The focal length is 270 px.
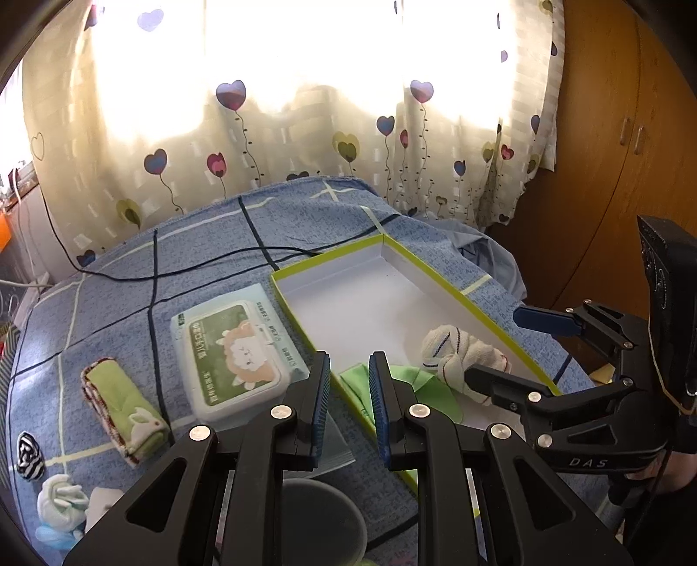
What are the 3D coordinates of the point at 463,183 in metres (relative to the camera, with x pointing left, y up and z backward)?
(-0.338, 0.313, -0.676)

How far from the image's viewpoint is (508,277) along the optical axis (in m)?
0.64

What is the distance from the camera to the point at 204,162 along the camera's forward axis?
0.39 m

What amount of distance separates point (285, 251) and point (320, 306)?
113 millimetres

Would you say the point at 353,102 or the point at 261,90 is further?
the point at 353,102

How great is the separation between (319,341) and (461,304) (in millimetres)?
150

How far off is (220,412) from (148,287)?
0.27 meters

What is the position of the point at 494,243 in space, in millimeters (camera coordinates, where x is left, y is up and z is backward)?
(-406, 135, -649)

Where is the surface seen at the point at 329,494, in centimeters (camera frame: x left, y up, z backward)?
(0.9, -10.9, -11.5)

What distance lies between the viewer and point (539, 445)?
77mm

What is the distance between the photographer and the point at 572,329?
0.15 metres

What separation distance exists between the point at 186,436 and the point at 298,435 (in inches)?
1.37

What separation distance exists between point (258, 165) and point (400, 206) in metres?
0.42

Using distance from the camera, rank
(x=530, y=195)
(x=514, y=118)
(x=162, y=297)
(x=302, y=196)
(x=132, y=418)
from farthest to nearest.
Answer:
(x=530, y=195) → (x=514, y=118) → (x=302, y=196) → (x=162, y=297) → (x=132, y=418)

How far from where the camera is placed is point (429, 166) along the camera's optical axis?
0.67 m

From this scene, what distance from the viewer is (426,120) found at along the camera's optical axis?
1.855 feet

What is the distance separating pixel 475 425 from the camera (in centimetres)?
19.1

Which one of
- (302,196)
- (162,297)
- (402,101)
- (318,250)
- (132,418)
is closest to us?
(132,418)

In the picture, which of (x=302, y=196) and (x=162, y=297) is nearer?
(x=162, y=297)

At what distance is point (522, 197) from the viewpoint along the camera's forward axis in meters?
0.76

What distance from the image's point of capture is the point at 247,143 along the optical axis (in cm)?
45.0

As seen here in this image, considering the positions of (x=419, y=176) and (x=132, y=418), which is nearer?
(x=132, y=418)

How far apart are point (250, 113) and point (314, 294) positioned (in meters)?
0.38
